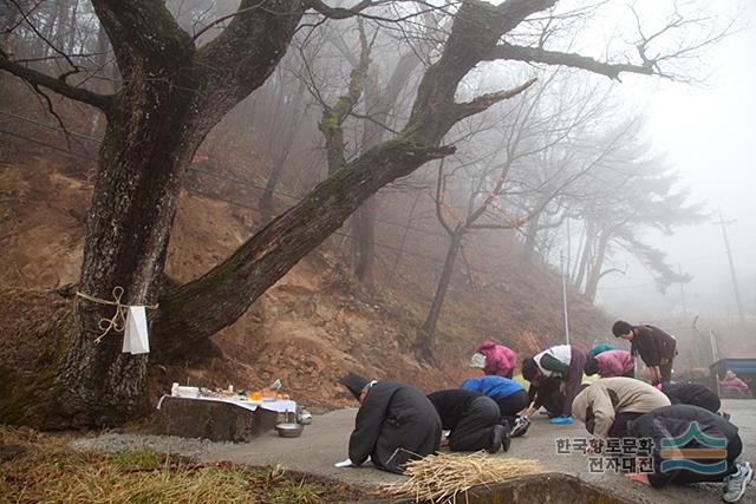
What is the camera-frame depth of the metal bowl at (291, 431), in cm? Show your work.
Edge pixels: (275, 429), (303, 429)
Real size across the view ~ 37.0 cm
Size in pixels = 303 - 275 = 28 px
Focal length ~ 520 px
Depth = focal length * real size / size in pixels = 520 * 37.0 / 28 = 687.1 cm
